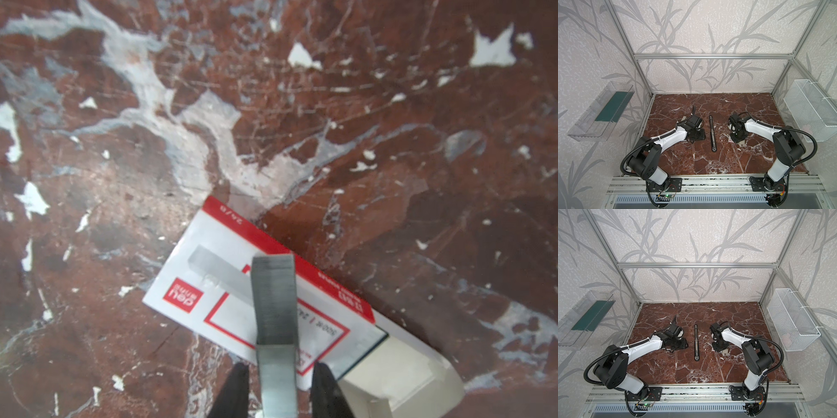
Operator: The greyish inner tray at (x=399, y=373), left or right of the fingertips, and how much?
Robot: right by 5.1 centimeters
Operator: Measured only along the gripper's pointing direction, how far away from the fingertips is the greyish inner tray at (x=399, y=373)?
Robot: 1.4 centimeters
